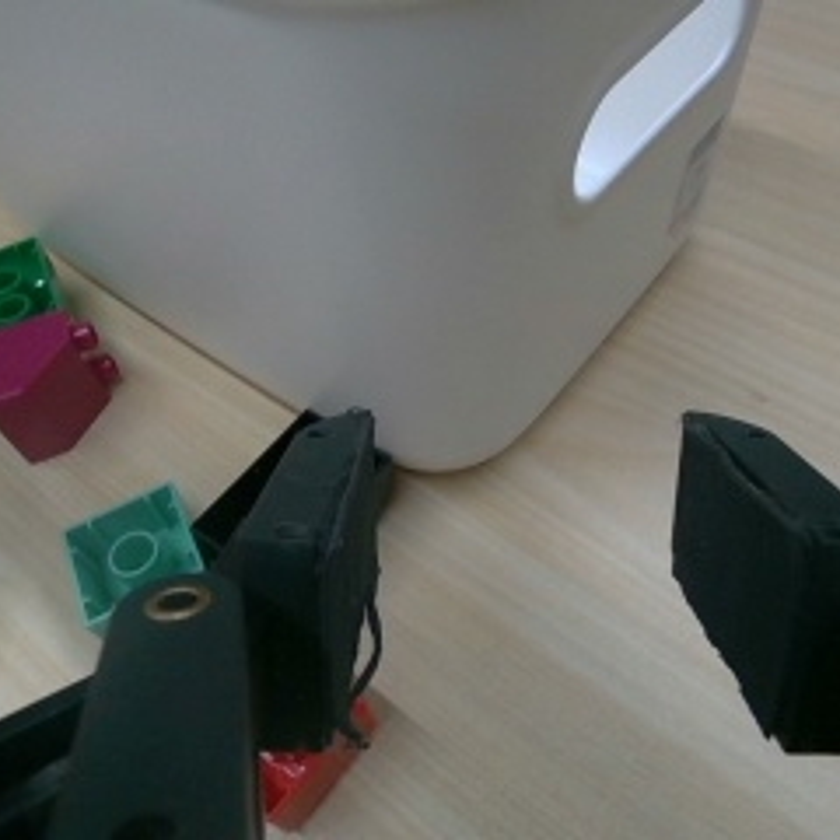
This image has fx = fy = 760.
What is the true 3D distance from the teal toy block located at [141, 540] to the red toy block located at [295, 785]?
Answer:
78mm
